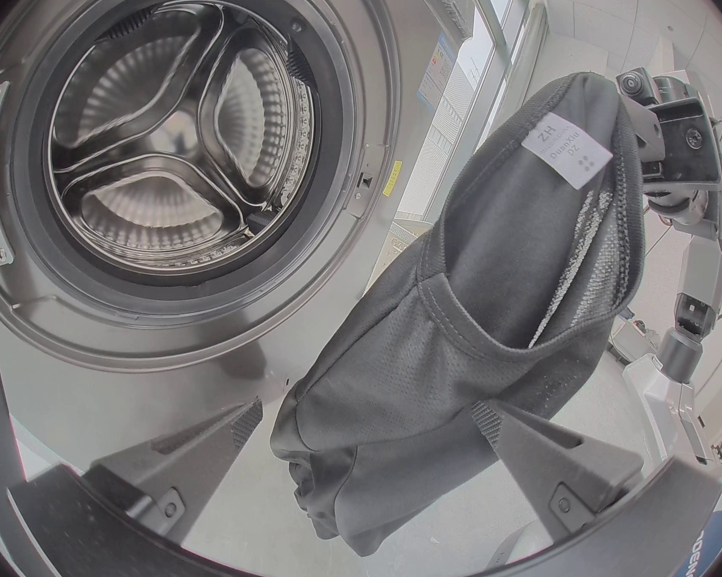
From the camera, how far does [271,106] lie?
0.356 meters

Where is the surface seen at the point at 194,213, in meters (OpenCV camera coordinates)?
(-0.343, -0.155, 0.378)

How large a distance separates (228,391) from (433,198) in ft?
6.742

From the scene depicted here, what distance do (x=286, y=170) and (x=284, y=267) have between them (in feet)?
1.088

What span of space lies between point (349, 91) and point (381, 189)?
0.476ft

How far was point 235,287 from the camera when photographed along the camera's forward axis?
0.237 metres

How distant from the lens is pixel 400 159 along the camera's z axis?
29.7 centimetres

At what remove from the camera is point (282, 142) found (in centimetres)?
43.1

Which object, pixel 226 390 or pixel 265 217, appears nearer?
pixel 226 390

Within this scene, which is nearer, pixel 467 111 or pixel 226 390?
pixel 226 390

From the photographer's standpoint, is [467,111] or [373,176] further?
[467,111]

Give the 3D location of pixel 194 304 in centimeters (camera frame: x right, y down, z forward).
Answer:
(-17.8, 1.7, 20.4)

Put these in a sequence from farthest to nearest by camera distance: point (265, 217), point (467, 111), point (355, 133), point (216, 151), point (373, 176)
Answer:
point (467, 111)
point (265, 217)
point (216, 151)
point (373, 176)
point (355, 133)

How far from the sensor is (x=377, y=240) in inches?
15.03

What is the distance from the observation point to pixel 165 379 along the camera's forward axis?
0.677 ft

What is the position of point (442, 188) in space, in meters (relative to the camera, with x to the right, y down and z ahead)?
(0.723, -0.891, 1.805)

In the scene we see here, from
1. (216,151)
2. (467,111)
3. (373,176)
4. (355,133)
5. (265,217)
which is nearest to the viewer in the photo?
(355,133)

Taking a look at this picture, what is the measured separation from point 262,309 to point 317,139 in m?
0.229

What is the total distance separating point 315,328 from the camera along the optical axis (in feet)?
1.303

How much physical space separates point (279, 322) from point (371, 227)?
0.202 m

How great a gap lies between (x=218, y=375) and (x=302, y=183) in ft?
0.969

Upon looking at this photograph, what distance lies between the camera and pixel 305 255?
0.286m

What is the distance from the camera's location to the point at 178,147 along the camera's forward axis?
28.4cm
